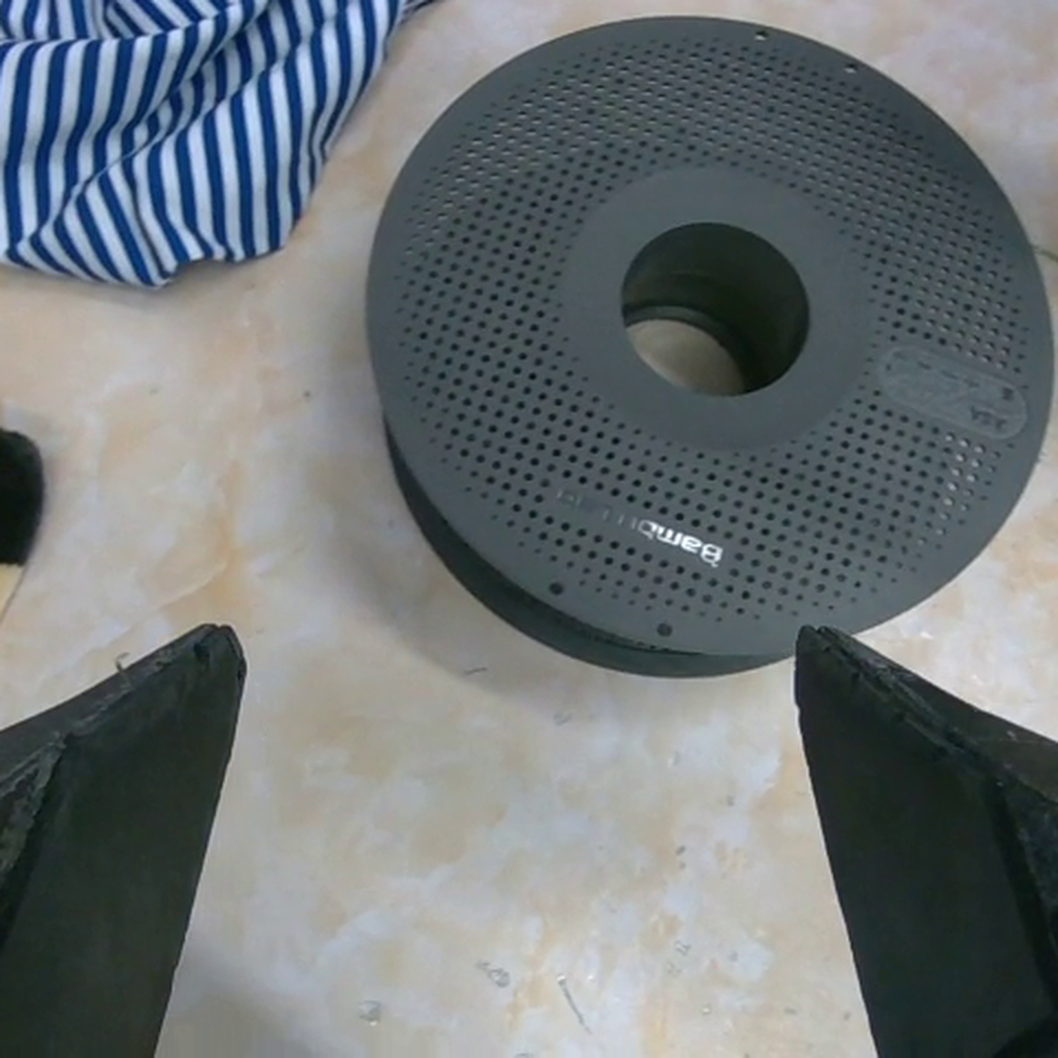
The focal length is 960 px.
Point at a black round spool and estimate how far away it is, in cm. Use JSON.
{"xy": [684, 170], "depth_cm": 28.2}
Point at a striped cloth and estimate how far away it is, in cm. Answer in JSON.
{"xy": [133, 120], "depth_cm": 32.3}
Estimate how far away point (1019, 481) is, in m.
0.263
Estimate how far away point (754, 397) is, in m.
0.266
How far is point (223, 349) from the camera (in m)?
0.331
